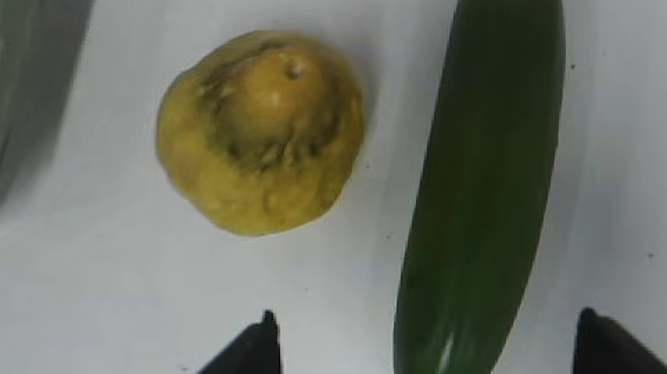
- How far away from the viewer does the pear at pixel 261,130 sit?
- Close to 204 millimetres.
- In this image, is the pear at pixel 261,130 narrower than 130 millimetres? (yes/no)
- Yes
